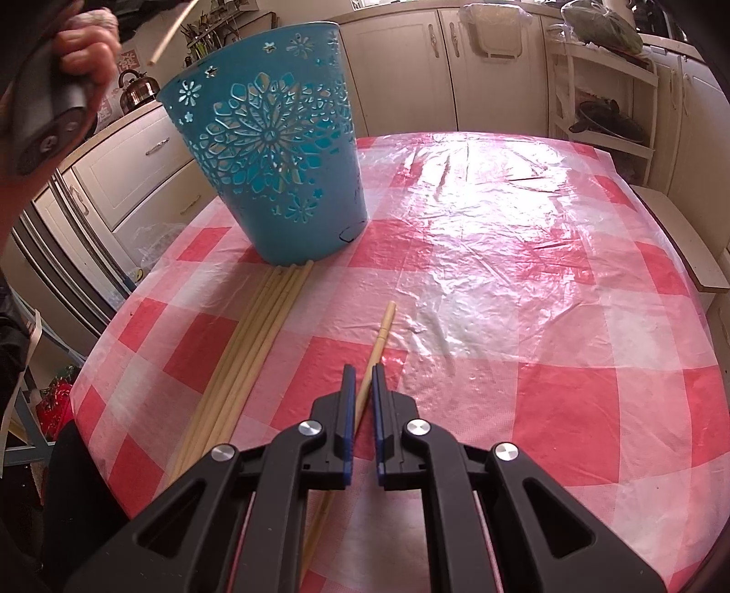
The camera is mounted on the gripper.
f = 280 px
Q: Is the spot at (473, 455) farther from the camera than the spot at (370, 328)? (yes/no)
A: no
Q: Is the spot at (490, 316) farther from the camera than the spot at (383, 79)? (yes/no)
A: no
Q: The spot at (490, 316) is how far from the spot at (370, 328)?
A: approximately 66 millimeters
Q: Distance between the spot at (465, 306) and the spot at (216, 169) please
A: approximately 167 millimeters
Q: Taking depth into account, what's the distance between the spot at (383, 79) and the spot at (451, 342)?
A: approximately 1115 millimeters
